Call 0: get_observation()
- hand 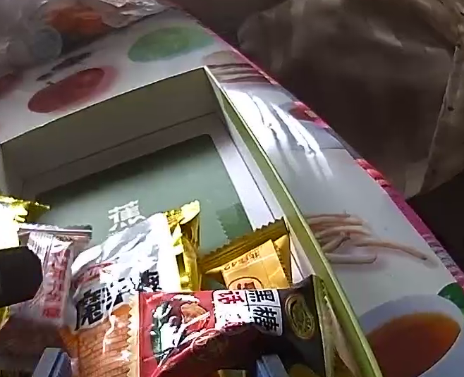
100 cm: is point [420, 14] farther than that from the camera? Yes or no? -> no
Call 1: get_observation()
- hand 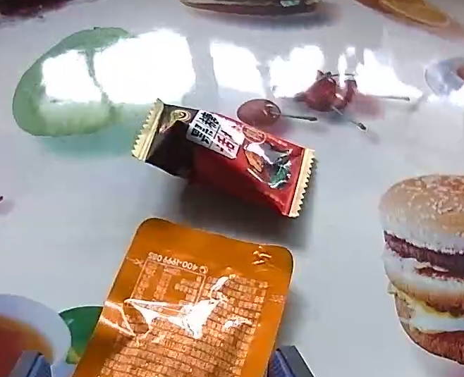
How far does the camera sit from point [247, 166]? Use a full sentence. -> From the viewpoint of this photo, point [247, 166] is 15.3 cm away.
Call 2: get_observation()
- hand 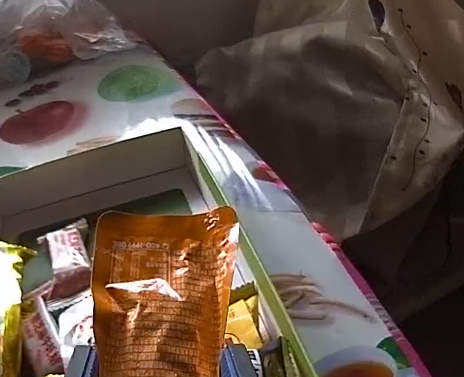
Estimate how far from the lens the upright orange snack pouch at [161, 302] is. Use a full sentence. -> The distance between the lens and the upright orange snack pouch at [161, 302] is 13.2 cm.
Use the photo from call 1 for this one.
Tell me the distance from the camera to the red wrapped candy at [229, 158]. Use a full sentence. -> The red wrapped candy at [229, 158] has a depth from the camera of 15.0 cm.
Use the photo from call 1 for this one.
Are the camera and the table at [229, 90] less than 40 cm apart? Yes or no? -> yes
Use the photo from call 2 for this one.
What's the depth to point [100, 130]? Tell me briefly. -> Looking through the camera, point [100, 130] is about 37.3 cm away.
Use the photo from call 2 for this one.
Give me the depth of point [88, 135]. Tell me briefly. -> Point [88, 135] has a depth from the camera of 37.1 cm.
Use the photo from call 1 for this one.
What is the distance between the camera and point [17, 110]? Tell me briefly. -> From the lens, point [17, 110] is about 18.8 cm away.
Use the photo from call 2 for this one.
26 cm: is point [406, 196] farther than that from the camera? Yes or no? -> yes
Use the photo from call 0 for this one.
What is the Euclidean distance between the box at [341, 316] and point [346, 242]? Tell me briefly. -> Straight-line distance, the box at [341, 316] to point [346, 242]: 6.5 cm.
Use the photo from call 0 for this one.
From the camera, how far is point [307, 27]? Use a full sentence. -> The distance between the camera and point [307, 27] comes out to 56.3 cm.
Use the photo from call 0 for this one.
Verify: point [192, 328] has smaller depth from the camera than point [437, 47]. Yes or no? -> yes
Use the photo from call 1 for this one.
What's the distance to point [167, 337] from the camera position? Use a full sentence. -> As far as I can tell, point [167, 337] is 11.8 cm from the camera.
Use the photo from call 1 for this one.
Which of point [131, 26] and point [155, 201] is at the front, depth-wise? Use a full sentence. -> Of point [131, 26] and point [155, 201], the lower depth value goes to point [155, 201].
